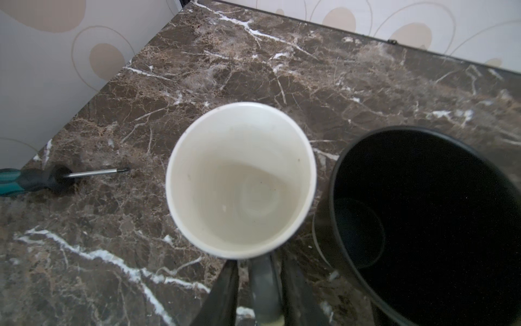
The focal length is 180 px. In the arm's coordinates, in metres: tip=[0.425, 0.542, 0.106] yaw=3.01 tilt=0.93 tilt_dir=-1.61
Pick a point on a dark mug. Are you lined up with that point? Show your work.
Dark mug: at (416, 222)
Spot straight below the gripper: (258, 265)
Error right in the picture ≈ 0.111 m
Error up in the picture ≈ 0.025 m
Picture right, in the arm's axes = (cos(yaw), sin(yaw)) = (cos(3.01), sin(3.01)) = (-0.991, 0.131)
Picture up, in the arm's axes = (-sin(yaw), cos(yaw)) = (-0.131, -0.991)
Move = error right × picture right + error up × picture up = 0.111 × (-0.991, 0.131) + 0.025 × (-0.131, -0.991) = (-0.113, -0.010) m
Target = tip + move = (0.425, 0.542) + (-0.113, -0.010) = (0.312, 0.532) m
Distance to move = √((-0.113)² + (-0.010)²) = 0.113 m
Lined up (within 0.02 m)? 0.113 ≥ 0.02, so no
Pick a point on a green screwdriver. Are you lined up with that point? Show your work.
Green screwdriver: at (57, 175)
Spot straight below the gripper: (258, 265)
Error right in the picture ≈ -0.233 m
Error up in the picture ≈ 0.080 m
Picture right, in the arm's axes = (cos(yaw), sin(yaw)) = (cos(3.01), sin(3.01)) = (-0.991, 0.131)
Picture up, in the arm's axes = (-sin(yaw), cos(yaw)) = (-0.131, -0.991)
Move = error right × picture right + error up × picture up = -0.233 × (-0.991, 0.131) + 0.080 × (-0.131, -0.991) = (0.220, -0.110) m
Target = tip + move = (0.425, 0.542) + (0.220, -0.110) = (0.645, 0.432) m
Distance to move = √(0.220² + (-0.110)²) = 0.246 m
Lined up (within 0.02 m)? 0.246 ≥ 0.02, so no
